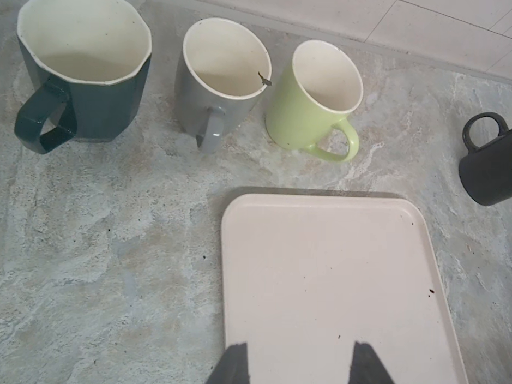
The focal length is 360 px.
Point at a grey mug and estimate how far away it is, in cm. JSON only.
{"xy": [224, 61], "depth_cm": 36.6}
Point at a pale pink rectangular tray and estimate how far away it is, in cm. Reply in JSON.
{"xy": [329, 264], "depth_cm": 39.8}
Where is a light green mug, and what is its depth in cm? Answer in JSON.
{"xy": [322, 69], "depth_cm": 40.4}
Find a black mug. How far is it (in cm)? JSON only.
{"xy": [507, 166], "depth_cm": 49.6}
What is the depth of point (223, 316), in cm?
33.1
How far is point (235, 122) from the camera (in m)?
0.353
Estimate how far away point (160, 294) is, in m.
0.318
